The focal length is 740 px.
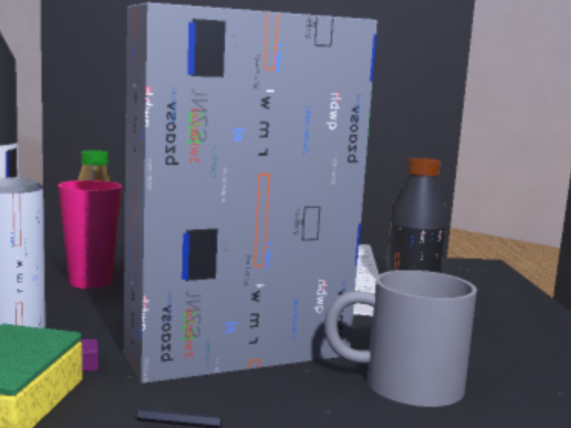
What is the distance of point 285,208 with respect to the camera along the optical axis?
576 millimetres

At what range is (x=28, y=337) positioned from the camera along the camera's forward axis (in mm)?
527

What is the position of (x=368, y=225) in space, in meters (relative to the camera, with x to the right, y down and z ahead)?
(0.140, 0.020, 1.266)

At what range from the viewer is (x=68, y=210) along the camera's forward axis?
2.462 feet

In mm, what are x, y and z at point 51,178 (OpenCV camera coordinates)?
(-389, -60, 1215)

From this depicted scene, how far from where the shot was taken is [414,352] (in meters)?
0.54

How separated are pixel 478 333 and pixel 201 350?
284mm

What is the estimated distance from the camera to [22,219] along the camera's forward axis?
593 mm

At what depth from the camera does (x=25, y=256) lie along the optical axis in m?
0.60

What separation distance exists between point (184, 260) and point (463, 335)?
0.21 meters

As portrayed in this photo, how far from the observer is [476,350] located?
665 mm

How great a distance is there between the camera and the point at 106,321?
0.68m

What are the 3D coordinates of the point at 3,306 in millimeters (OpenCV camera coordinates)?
(-233, 77, 601)

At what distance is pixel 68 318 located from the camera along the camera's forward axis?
26.70 inches

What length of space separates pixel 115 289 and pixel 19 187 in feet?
0.69
